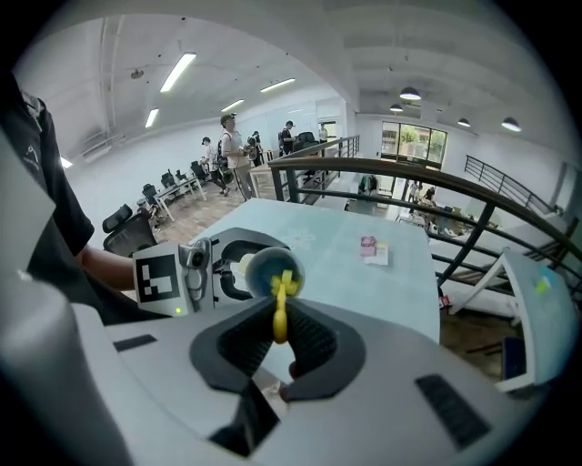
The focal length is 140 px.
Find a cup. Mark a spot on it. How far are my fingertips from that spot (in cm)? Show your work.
Where the fingertips would meet: pixel (276, 296), depth ≈ 10.7 cm
Cup: pixel (269, 262), depth ≈ 18.2 cm
Ahead = object depth - fingertip depth = 18.2 - 10.7 = 7.5 cm
Right of the fingertips ≈ -1.4 cm
Down from the fingertips ≈ -1.2 cm
Straight-line distance = √(ahead² + right² + down²) = √(7.5² + (-1.4)² + (-1.2)²) = 7.7 cm
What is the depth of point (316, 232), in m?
0.651
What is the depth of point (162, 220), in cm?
300.2
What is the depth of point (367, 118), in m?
4.338
